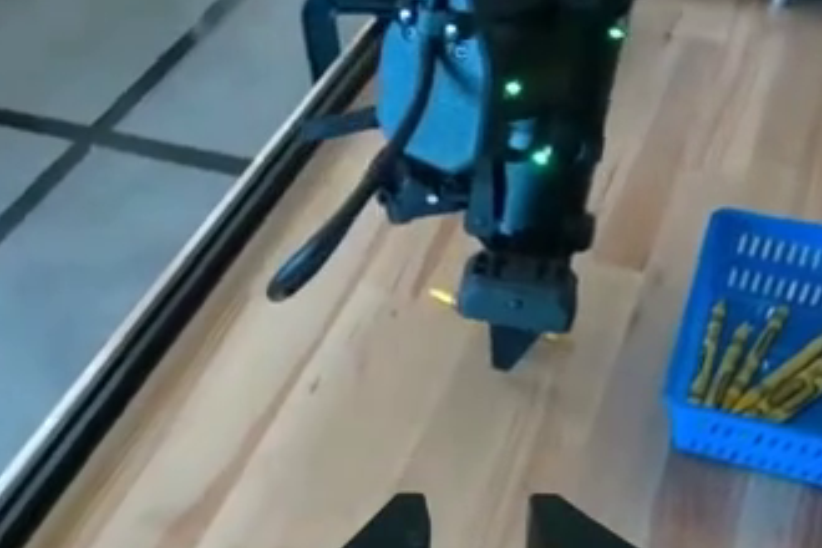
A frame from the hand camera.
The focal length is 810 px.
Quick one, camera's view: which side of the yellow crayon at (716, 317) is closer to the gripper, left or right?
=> left
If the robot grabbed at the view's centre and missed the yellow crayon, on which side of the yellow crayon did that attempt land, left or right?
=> left
